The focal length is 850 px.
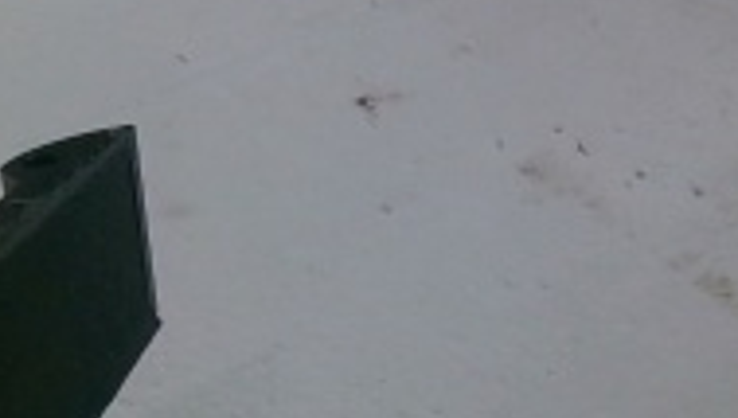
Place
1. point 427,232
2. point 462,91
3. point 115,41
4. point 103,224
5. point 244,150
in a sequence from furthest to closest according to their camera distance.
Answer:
point 115,41
point 462,91
point 244,150
point 427,232
point 103,224

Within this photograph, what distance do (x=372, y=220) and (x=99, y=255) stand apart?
0.346 feet

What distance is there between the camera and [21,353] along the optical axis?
7.5 cm

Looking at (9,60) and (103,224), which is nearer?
(103,224)

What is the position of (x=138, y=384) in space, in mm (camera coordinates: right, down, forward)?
(-41, 31, 157)

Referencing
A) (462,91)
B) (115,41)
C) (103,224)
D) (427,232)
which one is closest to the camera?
(103,224)

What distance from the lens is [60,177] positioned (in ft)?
0.29

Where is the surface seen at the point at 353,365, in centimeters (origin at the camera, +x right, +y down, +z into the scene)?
(-0.2, 2.9, 16.0)

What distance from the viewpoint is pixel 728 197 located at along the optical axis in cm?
19.5

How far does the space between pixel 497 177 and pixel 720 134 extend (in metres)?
0.06

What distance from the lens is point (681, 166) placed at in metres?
0.20

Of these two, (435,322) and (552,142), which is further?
(552,142)

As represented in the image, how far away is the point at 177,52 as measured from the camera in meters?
0.25

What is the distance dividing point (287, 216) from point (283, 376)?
0.04 metres

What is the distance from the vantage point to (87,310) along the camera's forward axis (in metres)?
0.09

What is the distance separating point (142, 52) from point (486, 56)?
0.327 ft

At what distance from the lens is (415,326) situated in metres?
0.17

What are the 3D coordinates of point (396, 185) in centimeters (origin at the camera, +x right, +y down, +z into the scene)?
(0.7, -0.6, 20.0)

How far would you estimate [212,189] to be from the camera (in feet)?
0.66

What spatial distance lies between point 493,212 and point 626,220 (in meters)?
0.03

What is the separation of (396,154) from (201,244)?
2.11 inches

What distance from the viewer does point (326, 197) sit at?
0.20 metres

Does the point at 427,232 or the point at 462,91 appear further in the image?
the point at 462,91
